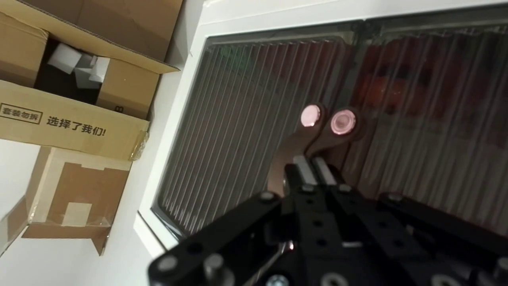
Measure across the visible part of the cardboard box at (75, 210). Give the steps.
True size: about 34.6 cm
Edges: (21, 200), (113, 217)
Apparent size = sqrt((113 - 21)^2 + (217 - 200)^2) = 94 px
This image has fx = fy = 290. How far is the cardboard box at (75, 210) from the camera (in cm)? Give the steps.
Distance = focal length * true size / apparent size = 290 * 34.6 / 94 = 106.7 cm
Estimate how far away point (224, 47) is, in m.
0.270
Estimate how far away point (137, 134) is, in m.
1.025
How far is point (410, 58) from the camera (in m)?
0.144
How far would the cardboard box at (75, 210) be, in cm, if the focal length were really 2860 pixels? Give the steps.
Distance = focal length * true size / apparent size = 2860 * 34.6 / 94 = 1052.7 cm
